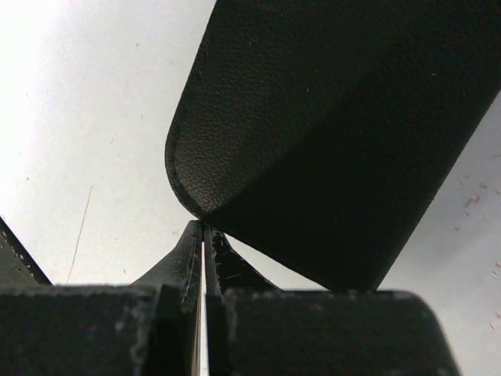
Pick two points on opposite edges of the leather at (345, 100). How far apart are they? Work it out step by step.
Real span ~ 9.4 cm
Edge pixels: (208, 25), (454, 160)
Span in pixels = sqrt((454 - 208)**2 + (160 - 25)**2) = 281 px
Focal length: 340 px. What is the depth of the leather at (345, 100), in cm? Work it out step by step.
Depth = focal length * real span / span in pixels = 340 * 9.4 / 281 = 11.4 cm
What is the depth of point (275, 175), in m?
0.120
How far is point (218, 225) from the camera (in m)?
0.129
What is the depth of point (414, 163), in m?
0.107
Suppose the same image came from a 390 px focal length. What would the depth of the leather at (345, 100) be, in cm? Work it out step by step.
Depth = focal length * real span / span in pixels = 390 * 9.4 / 281 = 13.0 cm
